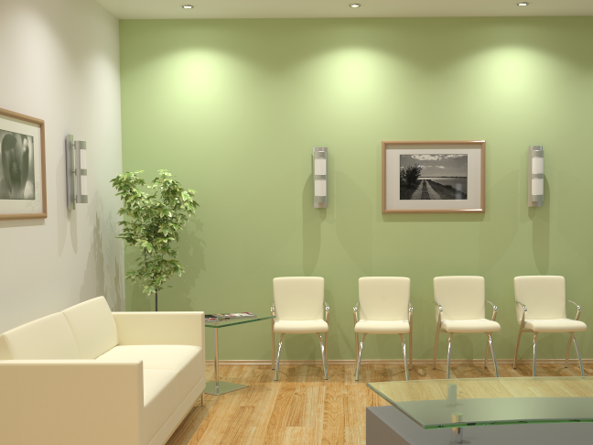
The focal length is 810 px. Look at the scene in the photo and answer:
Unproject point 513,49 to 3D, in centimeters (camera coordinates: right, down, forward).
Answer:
(208, -165, 775)

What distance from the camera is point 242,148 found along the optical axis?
7920 mm

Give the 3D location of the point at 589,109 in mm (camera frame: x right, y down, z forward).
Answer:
(2814, -1085, 7721)

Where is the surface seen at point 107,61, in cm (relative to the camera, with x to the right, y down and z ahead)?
(-172, -146, 755)

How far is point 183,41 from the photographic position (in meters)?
7.93

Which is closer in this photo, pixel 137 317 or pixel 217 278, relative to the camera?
pixel 137 317

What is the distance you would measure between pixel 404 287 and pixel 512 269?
111cm

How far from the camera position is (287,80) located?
25.8 ft

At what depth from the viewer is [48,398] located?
431cm

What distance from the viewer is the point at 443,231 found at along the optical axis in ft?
25.7

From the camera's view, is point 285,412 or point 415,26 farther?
point 415,26

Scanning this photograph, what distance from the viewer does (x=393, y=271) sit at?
25.8ft

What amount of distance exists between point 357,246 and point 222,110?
1.85 metres

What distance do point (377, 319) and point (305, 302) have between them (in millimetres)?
706

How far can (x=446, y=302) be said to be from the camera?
761 centimetres

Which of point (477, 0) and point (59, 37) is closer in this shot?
point (59, 37)

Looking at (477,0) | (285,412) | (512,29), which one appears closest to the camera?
(285,412)

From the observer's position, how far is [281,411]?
613 cm

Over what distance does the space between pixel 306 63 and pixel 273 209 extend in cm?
143

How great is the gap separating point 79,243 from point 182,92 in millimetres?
2017

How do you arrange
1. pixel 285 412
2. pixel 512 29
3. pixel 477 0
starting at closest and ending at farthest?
1. pixel 285 412
2. pixel 477 0
3. pixel 512 29

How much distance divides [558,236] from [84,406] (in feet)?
16.7

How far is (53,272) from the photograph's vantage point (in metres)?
6.07
